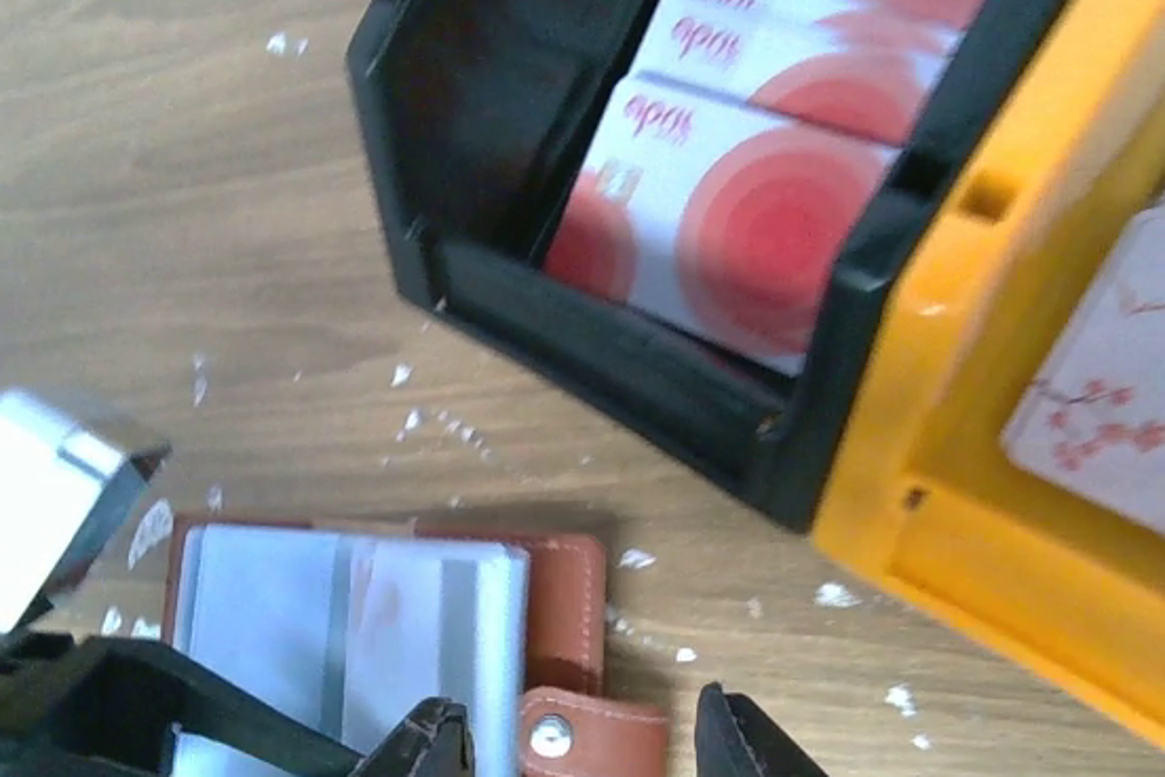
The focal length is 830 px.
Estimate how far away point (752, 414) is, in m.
0.156
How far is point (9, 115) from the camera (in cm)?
35.2
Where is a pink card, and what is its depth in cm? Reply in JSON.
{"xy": [866, 89], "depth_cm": 19.0}
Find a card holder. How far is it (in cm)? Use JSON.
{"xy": [589, 744], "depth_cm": 19.0}
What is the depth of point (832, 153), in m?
0.190
